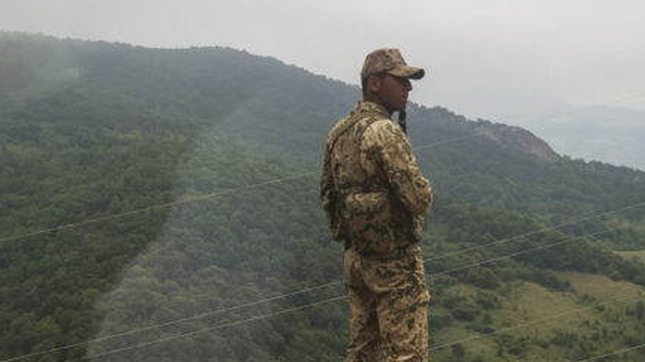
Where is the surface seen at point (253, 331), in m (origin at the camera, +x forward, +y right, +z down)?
(12.38, -1.35, 2.99)

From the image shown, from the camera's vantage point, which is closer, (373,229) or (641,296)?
(373,229)

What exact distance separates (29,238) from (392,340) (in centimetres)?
989

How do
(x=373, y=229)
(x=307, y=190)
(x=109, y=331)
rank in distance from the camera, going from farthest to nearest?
(x=307, y=190) > (x=109, y=331) > (x=373, y=229)

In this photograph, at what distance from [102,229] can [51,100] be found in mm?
6101

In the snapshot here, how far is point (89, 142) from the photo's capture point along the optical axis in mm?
18029

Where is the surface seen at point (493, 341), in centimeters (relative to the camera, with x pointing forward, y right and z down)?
(1548, 436, 410)

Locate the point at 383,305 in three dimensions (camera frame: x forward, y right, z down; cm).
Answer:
(403, 41, 82)

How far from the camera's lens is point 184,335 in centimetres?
1157

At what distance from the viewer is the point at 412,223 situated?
4054 mm

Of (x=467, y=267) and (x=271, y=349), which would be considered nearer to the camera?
(x=271, y=349)

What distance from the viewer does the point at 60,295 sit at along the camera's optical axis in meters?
10.6

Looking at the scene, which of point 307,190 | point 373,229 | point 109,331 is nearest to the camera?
point 373,229

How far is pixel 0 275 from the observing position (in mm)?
10309

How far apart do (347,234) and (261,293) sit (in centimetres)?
913

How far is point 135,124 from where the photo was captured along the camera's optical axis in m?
19.7

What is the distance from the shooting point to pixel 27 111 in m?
15.8

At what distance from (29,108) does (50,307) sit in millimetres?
7340

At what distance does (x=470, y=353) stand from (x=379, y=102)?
1199 cm

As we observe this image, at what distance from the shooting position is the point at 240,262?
534 inches

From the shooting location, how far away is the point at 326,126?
57.4 ft

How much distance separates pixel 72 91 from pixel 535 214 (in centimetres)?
1417

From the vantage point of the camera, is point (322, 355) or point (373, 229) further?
point (322, 355)
